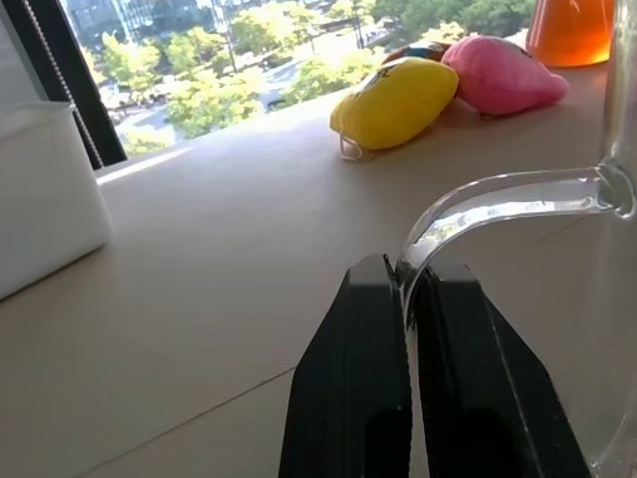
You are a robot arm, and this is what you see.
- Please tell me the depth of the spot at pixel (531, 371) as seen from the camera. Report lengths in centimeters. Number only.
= 6.4
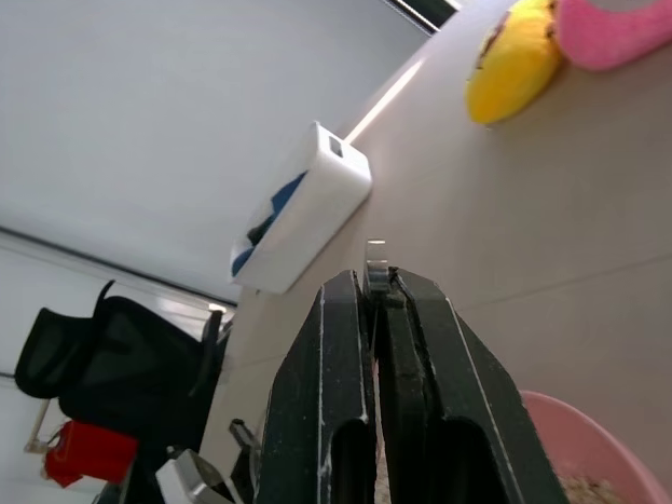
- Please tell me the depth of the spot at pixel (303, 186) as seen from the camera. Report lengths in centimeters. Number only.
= 50.1
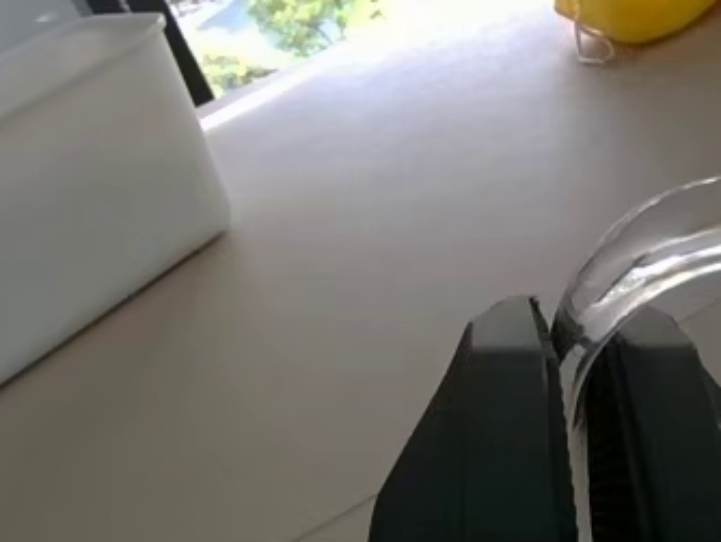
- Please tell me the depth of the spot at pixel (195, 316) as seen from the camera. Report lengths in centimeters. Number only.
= 30.7
